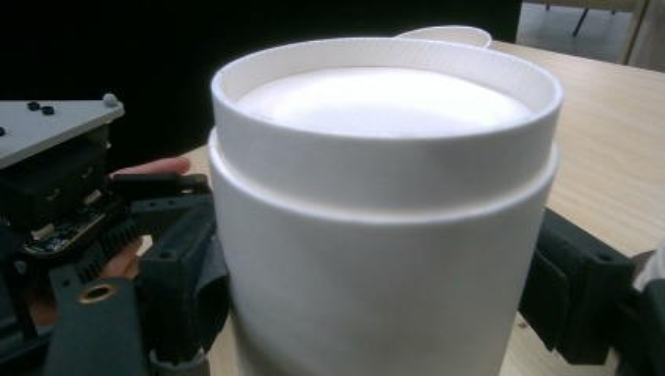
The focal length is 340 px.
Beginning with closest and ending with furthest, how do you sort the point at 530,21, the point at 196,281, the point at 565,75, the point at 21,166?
the point at 196,281, the point at 21,166, the point at 565,75, the point at 530,21

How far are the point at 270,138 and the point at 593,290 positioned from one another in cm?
6.7

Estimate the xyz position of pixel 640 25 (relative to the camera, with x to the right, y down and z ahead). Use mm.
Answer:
(1223, -646, 1340)

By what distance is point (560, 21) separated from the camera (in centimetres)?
223.2

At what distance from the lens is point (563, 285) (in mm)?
69

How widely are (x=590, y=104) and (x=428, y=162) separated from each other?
412mm

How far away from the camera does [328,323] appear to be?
56mm

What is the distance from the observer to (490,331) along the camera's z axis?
0.208 feet

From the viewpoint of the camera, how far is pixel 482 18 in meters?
1.247

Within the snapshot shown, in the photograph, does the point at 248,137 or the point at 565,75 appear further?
the point at 565,75

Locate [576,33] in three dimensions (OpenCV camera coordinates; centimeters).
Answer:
(147.9, -93.9, 203.4)

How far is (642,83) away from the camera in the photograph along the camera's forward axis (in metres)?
0.362

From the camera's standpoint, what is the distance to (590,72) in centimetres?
40.3

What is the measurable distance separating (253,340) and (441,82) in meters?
0.073

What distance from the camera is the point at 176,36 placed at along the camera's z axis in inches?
19.72

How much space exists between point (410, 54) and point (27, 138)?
0.147 meters

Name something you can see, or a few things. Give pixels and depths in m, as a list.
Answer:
- cup [385,220]: 0.046 m

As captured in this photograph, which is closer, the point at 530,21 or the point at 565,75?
the point at 565,75
